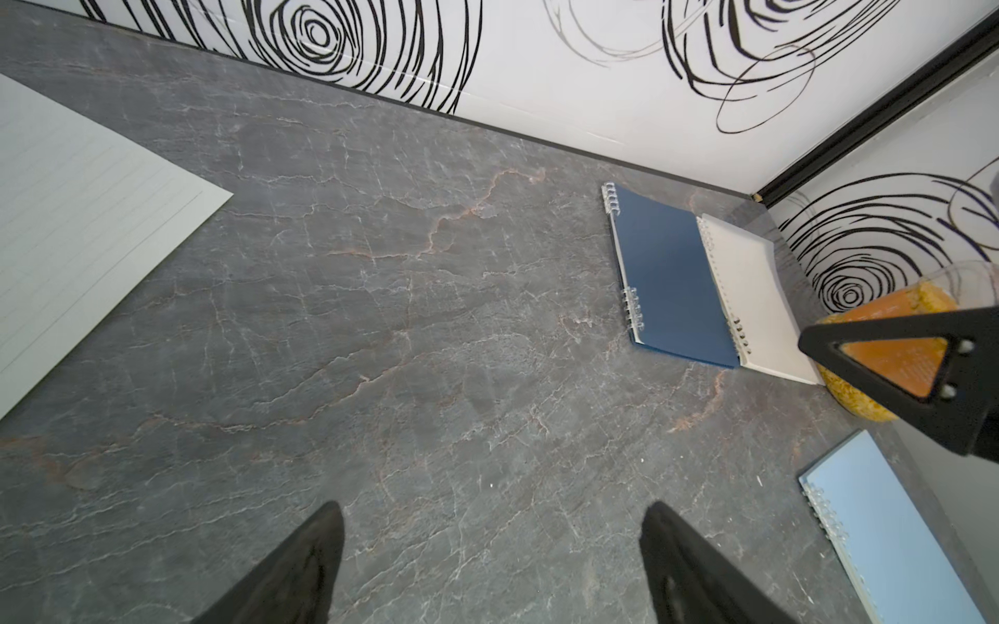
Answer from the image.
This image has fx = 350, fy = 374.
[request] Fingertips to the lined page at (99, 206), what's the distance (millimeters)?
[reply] My estimate: 282 mm.
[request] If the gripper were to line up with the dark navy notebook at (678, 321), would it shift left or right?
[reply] Right, that's it.
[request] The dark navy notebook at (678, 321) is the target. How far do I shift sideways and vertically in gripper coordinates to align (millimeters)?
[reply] The gripper should go 200 mm right and 91 mm down.
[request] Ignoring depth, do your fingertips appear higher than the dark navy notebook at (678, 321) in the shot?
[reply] No.
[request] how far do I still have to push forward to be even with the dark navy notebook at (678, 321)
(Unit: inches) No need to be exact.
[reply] 11 in or so.
